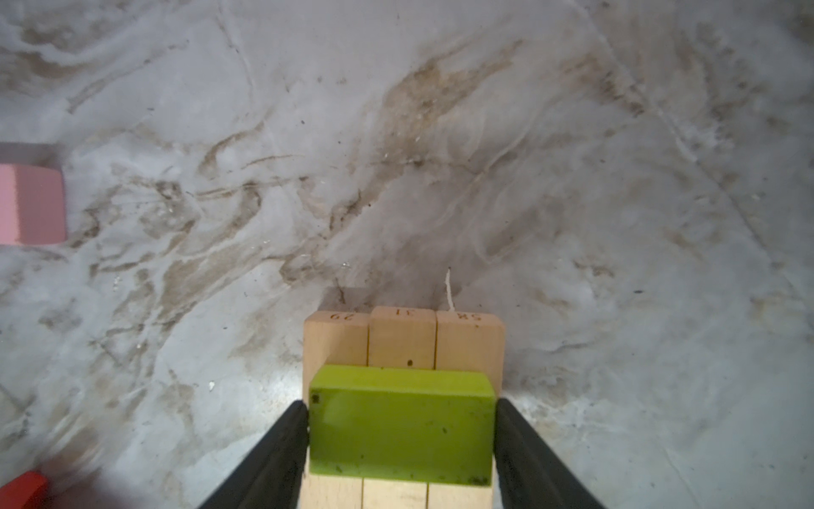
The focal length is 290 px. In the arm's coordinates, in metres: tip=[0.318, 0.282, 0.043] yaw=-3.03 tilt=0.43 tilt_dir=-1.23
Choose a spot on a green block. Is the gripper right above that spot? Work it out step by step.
Green block: at (401, 434)
Where the gripper would land: (397, 415)
Gap right in the picture ≈ 0.002 m
Gap up in the picture ≈ -0.003 m
Picture right, in the arm's axes = (cos(yaw), sin(yaw)) = (cos(-3.03), sin(-3.03)) = (-0.994, -0.111)
Picture up, in the arm's axes = (-sin(yaw), cos(yaw)) = (0.111, -0.994)
Move = gap right × picture right + gap up × picture up = 0.002 × (-0.994, -0.111) + (-0.003) × (0.111, -0.994) = (-0.002, 0.003) m
New position = tip + move = (0.318, 0.282) + (-0.002, 0.003) = (0.316, 0.285) m
Length of the move = √((-0.002)² + 0.003²) = 0.004 m
Lined up (within 0.02 m)? 0.004 < 0.02, so yes
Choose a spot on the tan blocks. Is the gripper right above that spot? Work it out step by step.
Tan blocks: at (403, 339)
Where the gripper would land: (397, 415)
Gap right in the picture ≈ 0.000 m
Gap up in the picture ≈ 0.020 m
Picture right, in the arm's axes = (cos(yaw), sin(yaw)) = (cos(-3.03), sin(-3.03)) = (-0.994, -0.111)
Picture up, in the arm's axes = (-sin(yaw), cos(yaw)) = (0.111, -0.994)
Move = gap right × picture right + gap up × picture up = 0.000 × (-0.994, -0.111) + 0.020 × (0.111, -0.994) = (0.002, -0.020) m
New position = tip + move = (0.318, 0.282) + (0.002, -0.020) = (0.320, 0.262) m
Length of the move = √(0.002² + (-0.020)²) = 0.02010 m
Lined up (within 0.02 m)? 0.02010 ≥ 0.02, so no
